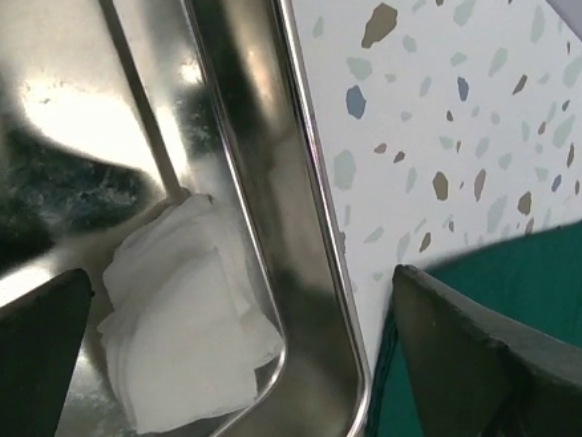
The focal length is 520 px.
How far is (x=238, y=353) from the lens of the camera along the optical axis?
0.634ft

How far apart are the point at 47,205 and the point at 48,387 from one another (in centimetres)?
5.9

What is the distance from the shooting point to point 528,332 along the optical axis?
0.099m

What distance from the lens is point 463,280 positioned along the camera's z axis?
1.103ft

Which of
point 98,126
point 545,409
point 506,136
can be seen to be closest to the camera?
point 545,409

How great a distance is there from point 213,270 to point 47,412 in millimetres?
71

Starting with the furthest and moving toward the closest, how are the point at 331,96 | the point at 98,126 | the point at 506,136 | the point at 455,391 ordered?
the point at 506,136 → the point at 331,96 → the point at 98,126 → the point at 455,391

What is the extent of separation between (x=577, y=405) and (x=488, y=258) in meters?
0.301

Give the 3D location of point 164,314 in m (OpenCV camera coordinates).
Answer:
(-0.041, 0.031, 0.168)

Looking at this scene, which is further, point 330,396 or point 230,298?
point 330,396

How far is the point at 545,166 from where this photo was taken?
1.253ft

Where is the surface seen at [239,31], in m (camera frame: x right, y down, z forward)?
(-0.016, -0.058, 0.156)

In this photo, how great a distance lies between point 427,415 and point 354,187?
0.138m

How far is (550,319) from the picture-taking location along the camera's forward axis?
18.15 inches

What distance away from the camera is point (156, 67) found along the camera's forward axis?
16.6cm

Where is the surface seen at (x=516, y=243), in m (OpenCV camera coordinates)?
(0.161, 0.018, 0.376)

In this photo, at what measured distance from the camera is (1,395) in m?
0.097

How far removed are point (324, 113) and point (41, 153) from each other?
118 millimetres

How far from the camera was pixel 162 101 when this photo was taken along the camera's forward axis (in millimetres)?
171

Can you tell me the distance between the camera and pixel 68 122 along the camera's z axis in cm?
15.2

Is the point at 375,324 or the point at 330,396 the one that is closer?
the point at 330,396

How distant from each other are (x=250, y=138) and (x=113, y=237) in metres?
0.058

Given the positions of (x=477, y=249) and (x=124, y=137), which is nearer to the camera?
(x=124, y=137)
